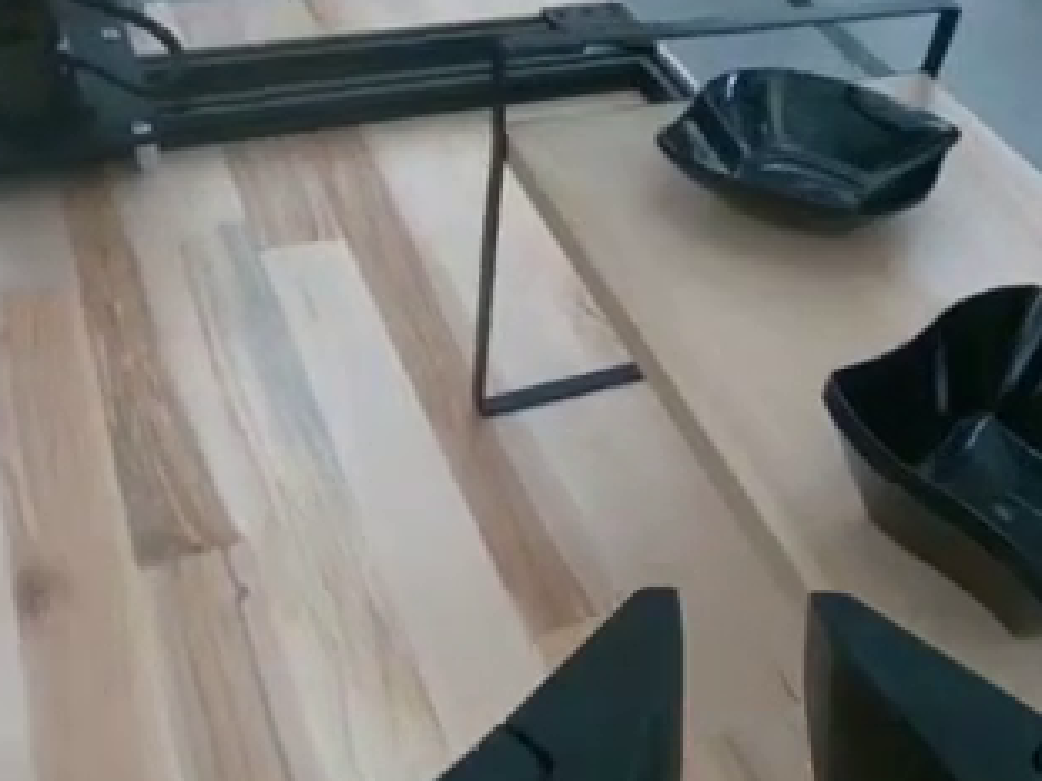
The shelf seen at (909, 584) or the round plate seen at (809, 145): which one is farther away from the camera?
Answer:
The round plate
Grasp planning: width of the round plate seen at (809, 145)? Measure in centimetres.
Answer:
8.8 centimetres
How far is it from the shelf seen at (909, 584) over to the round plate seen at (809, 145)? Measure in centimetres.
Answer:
17.4 centimetres
